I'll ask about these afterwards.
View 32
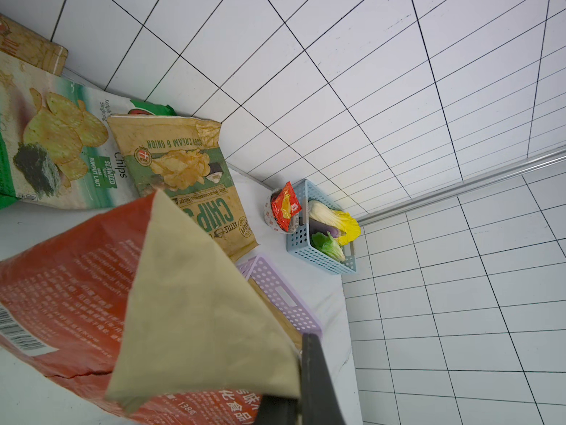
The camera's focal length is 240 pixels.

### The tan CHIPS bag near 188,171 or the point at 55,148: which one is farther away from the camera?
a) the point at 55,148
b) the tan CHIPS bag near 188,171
b) the tan CHIPS bag near 188,171

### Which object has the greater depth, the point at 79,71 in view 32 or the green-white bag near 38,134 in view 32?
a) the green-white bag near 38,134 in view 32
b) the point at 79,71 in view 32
b) the point at 79,71 in view 32

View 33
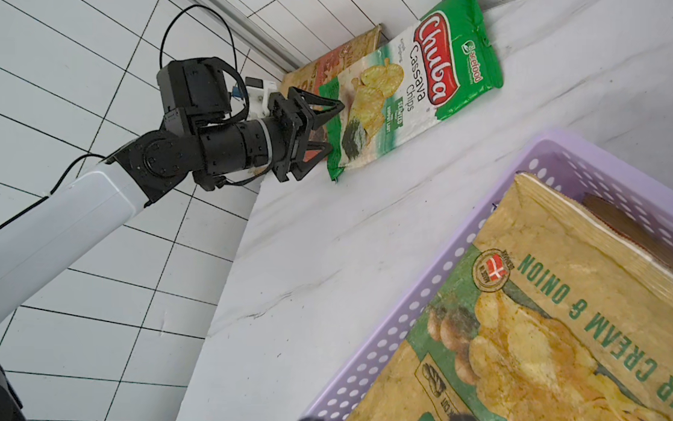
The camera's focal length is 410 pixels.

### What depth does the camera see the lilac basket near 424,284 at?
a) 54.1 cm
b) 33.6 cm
b) 33.6 cm

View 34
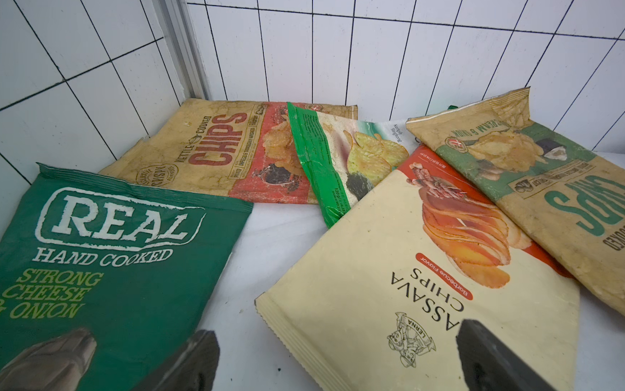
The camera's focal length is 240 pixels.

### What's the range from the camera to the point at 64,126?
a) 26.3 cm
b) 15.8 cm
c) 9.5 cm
a) 26.3 cm

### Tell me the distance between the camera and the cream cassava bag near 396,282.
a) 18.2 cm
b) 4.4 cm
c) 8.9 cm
a) 18.2 cm

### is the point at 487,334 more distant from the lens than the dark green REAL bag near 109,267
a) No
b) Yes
a) No

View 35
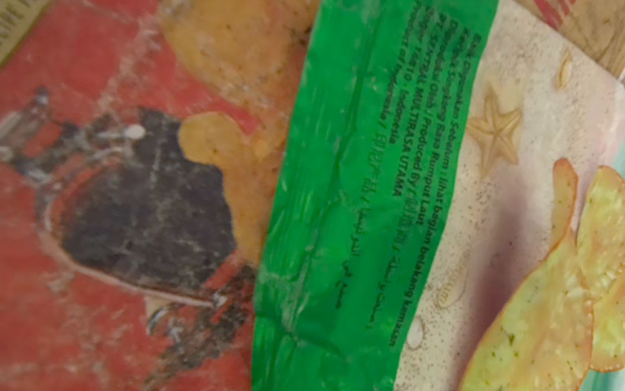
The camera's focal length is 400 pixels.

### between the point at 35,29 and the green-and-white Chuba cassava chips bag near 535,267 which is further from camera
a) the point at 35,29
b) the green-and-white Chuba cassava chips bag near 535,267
b) the green-and-white Chuba cassava chips bag near 535,267

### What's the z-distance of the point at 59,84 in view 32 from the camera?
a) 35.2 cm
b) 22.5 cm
a) 35.2 cm

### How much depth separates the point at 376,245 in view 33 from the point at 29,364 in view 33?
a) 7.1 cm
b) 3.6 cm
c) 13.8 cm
c) 13.8 cm

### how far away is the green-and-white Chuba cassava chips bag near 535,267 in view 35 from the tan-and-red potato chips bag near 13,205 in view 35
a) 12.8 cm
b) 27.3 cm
a) 12.8 cm

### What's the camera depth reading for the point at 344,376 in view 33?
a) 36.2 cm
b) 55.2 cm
a) 36.2 cm

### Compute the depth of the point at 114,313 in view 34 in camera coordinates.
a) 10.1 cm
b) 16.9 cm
b) 16.9 cm

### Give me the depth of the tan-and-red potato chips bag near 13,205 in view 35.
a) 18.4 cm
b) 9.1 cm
b) 9.1 cm

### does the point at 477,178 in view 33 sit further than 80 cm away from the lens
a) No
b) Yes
a) No

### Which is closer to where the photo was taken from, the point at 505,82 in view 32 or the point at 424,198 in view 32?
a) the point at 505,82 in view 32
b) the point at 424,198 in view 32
a) the point at 505,82 in view 32

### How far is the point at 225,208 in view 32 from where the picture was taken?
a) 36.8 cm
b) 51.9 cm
b) 51.9 cm

